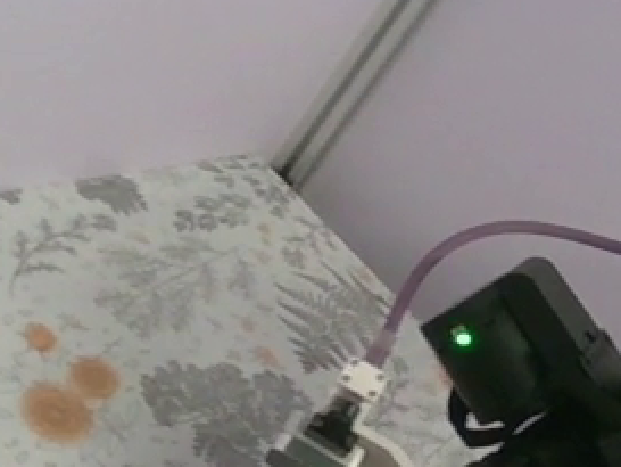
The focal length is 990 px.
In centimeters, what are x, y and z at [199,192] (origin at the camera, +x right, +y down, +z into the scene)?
(-8.7, -3.0, 78.3)

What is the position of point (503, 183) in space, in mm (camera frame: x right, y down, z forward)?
(161, -40, 830)

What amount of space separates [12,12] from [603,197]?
0.47 metres

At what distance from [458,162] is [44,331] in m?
0.41

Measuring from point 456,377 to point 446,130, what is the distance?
1.361 feet

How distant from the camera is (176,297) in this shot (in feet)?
2.17

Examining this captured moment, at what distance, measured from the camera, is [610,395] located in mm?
435

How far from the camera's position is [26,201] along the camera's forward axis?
2.130 ft

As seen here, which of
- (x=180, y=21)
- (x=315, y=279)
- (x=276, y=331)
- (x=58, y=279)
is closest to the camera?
(x=58, y=279)

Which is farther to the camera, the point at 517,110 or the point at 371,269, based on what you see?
the point at 371,269

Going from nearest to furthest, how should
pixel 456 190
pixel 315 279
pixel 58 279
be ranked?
pixel 58 279
pixel 315 279
pixel 456 190

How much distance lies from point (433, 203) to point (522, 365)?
420 mm

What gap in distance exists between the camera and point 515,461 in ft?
1.47

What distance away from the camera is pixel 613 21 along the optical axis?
76.9 centimetres

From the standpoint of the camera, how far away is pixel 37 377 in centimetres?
53.7

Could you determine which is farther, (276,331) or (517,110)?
(517,110)

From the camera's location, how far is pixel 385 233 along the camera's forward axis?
2.926 ft

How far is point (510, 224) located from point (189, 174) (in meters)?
0.26

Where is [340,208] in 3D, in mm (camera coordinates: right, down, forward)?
(27, -21, 912)

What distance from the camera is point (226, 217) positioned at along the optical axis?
772mm

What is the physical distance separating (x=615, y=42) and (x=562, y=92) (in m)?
0.05

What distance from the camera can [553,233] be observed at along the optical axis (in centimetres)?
79.2

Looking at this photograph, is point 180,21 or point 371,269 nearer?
point 180,21
